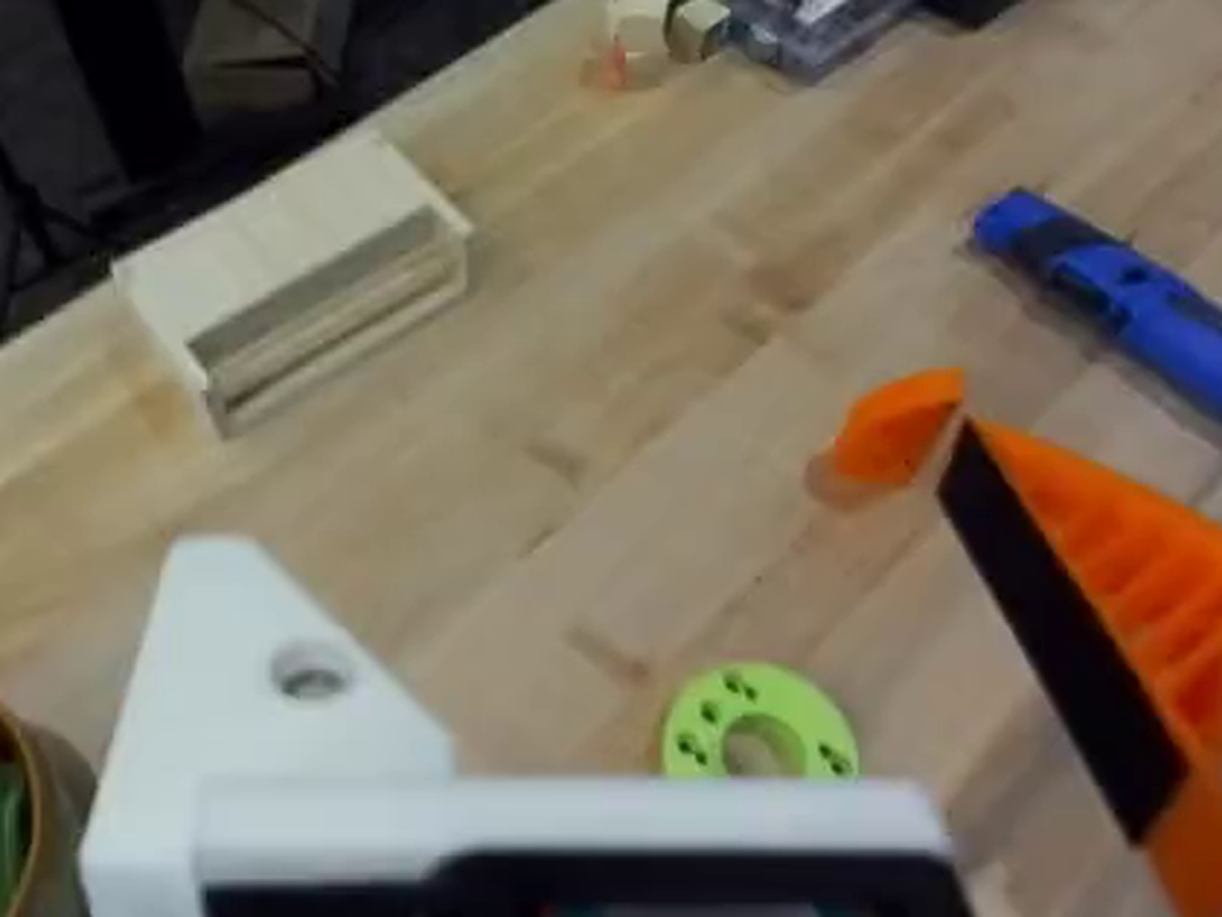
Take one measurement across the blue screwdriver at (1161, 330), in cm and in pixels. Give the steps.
True span: about 4.8 cm
Edges: (1142, 361), (1191, 285)
Span in the image = sqrt((1191 - 1142)^2 + (361 - 285)^2) = 90 px
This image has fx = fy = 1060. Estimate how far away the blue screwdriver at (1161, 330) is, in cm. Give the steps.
Distance = focal length * true span / span in the image = 1060 * 4.8 / 90 = 56.5 cm
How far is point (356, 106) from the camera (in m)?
1.999
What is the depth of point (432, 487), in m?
0.585
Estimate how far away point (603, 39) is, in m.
0.781
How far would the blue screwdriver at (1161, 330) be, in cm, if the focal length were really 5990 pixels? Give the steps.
Distance = focal length * true span / span in the image = 5990 * 4.8 / 90 = 319.5 cm
